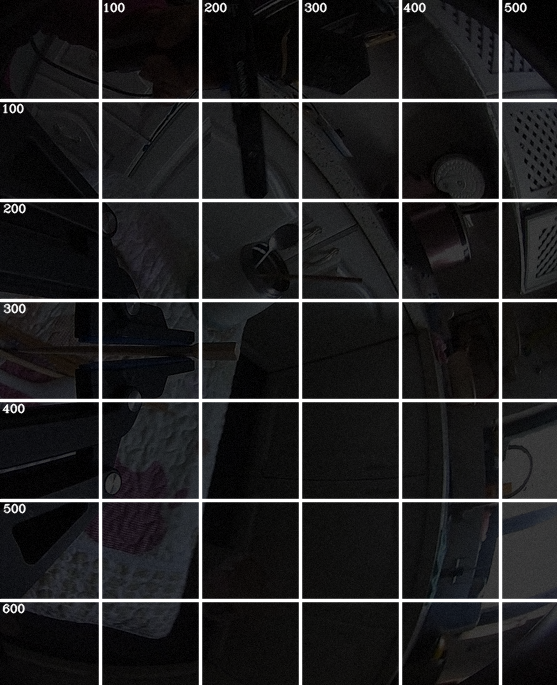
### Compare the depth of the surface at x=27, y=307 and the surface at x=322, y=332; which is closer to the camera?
The surface at x=27, y=307.

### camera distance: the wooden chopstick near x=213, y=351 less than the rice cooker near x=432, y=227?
Yes.

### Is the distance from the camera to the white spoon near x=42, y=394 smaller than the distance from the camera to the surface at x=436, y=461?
Yes.

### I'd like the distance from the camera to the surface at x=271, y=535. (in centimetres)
Approximately 71.8 centimetres.

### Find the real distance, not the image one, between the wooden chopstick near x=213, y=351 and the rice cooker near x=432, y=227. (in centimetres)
Approximately 68.0 centimetres.

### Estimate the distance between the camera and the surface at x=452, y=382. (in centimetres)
Approximately 81.3 centimetres.

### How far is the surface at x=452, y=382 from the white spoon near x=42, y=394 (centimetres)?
Approximately 117.2 centimetres.

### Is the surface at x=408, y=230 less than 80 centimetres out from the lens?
Yes.

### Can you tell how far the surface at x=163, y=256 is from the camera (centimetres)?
Approximately 36.9 centimetres.

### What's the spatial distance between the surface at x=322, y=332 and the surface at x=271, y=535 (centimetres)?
Approximately 71.8 centimetres.

